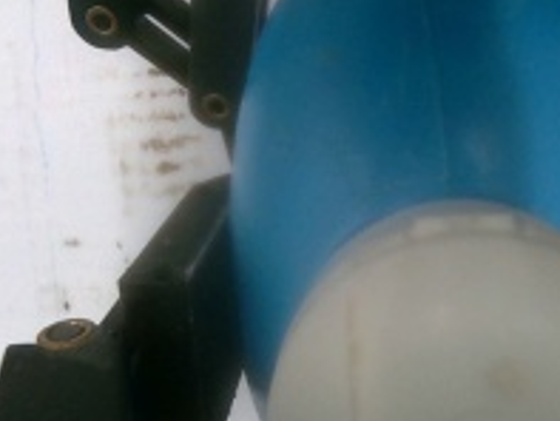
1. Find the depth of the white cap at pixel (473, 379). Answer in cm. Answer in JSON.
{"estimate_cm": 5.3}
2. Find the depth of the surface at (487, 135). Answer in cm. Answer in JSON.
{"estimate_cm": 6.8}
3. Find the depth of the surface at (211, 302). Answer in cm. Answer in JSON.
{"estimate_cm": 8.2}
